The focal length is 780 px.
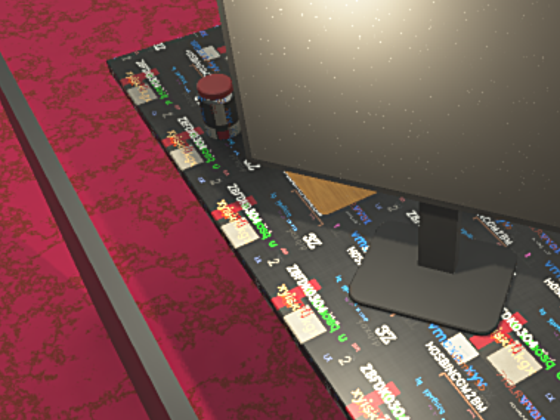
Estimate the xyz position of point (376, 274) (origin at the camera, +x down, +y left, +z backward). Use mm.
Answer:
(93, -138, -1126)

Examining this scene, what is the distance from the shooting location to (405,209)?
48.36 inches

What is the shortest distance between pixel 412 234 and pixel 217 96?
1.323ft

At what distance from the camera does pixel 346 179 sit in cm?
105.6

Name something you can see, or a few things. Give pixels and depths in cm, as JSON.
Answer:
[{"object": "monitor", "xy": [458, 101], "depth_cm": 88.8}, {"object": "jar", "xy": [217, 107], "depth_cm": 134.2}]

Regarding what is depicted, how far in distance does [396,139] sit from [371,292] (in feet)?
0.80

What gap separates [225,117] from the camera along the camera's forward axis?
1.36 metres

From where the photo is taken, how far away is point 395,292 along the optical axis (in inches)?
43.22

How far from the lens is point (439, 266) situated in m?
1.11

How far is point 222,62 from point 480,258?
0.69 m

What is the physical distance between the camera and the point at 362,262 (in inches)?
45.08

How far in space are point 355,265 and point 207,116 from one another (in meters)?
0.39

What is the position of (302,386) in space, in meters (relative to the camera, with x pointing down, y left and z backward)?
(0.401, -0.050, -1.781)

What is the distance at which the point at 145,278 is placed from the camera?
81.68 inches

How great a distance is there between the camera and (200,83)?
53.12 inches
